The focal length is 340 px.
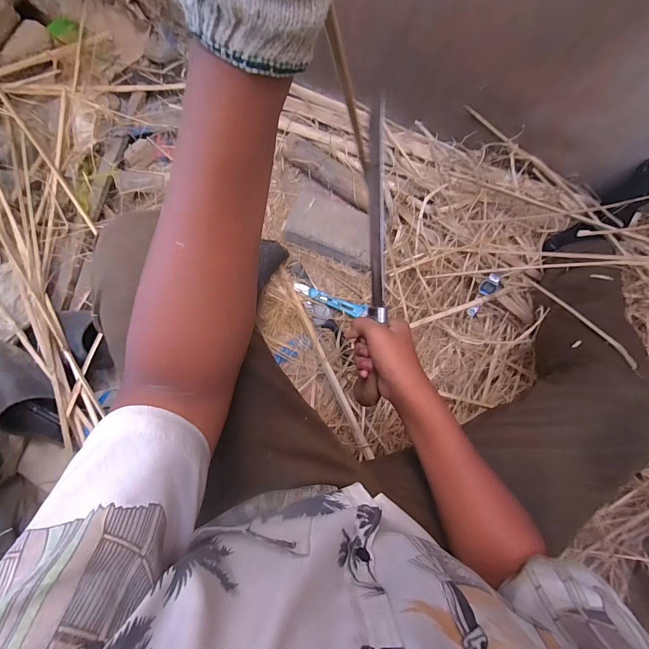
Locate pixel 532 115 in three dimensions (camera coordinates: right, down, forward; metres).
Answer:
(0.391, -0.395, 0.668)

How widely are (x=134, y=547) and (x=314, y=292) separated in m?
0.614

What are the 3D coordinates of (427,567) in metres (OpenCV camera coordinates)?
(0.073, 0.174, 0.243)

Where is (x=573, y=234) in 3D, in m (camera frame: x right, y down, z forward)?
(0.481, -0.174, 0.682)

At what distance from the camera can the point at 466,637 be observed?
0.189 m

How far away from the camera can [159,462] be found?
0.191 meters

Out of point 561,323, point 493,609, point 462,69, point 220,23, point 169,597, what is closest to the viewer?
point 220,23

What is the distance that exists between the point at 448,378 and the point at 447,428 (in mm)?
370

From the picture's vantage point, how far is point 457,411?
700 mm

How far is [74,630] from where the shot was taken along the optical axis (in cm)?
13.9

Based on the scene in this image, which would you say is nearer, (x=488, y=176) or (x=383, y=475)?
(x=383, y=475)

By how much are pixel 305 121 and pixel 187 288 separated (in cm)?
76.7

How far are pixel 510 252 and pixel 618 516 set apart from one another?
1.777 feet

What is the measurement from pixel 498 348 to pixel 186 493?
2.117 feet

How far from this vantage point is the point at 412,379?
388 millimetres

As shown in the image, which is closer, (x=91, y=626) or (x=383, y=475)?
(x=91, y=626)

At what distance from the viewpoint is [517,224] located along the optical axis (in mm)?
754

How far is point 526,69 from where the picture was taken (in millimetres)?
593

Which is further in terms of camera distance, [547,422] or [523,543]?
[547,422]

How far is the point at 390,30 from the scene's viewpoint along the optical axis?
630mm

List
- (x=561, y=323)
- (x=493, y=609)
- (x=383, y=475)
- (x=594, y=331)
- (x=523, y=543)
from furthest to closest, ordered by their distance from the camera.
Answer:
(x=561, y=323) > (x=594, y=331) > (x=383, y=475) > (x=523, y=543) > (x=493, y=609)

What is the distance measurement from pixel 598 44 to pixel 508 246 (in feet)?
1.120

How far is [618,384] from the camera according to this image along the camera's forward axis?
17.60 inches
